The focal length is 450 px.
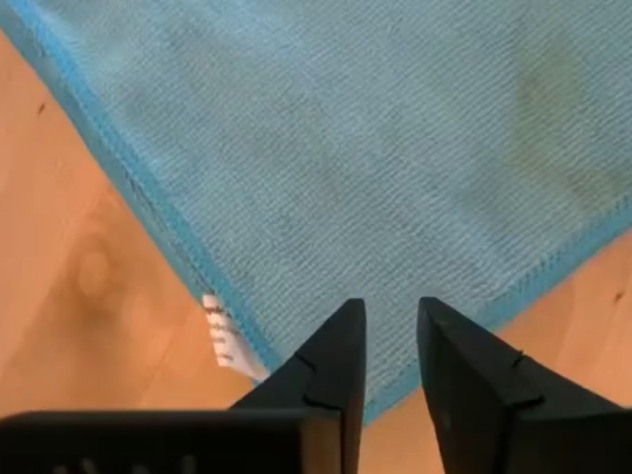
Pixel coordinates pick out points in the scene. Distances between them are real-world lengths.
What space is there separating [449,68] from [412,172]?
0.036 metres

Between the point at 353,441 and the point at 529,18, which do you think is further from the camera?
the point at 529,18

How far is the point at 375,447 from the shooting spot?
136 mm

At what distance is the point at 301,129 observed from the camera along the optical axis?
14.5 centimetres

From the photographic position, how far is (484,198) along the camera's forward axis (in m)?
0.136

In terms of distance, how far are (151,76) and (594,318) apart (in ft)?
0.532

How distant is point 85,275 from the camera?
152 millimetres

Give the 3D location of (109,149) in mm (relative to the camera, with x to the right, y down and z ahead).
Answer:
(-69, -29, 153)

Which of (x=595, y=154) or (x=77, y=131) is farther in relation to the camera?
(x=77, y=131)

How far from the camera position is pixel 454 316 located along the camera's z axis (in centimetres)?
8.8

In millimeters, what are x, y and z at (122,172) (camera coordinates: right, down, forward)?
(-64, -21, 152)

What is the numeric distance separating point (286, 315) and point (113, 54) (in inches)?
4.17

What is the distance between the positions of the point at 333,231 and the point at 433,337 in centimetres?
6.5

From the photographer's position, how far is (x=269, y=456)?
0.035 meters

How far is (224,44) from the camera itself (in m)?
0.150

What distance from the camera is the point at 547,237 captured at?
13.3 centimetres

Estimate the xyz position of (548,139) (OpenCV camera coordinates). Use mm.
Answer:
(73, -31, 134)

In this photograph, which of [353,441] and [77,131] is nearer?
[353,441]

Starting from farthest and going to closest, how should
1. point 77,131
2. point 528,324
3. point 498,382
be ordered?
point 77,131
point 528,324
point 498,382

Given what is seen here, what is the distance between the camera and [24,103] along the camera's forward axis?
0.521 feet

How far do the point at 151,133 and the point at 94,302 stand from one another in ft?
0.194

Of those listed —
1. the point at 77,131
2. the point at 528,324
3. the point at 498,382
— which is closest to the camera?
the point at 498,382
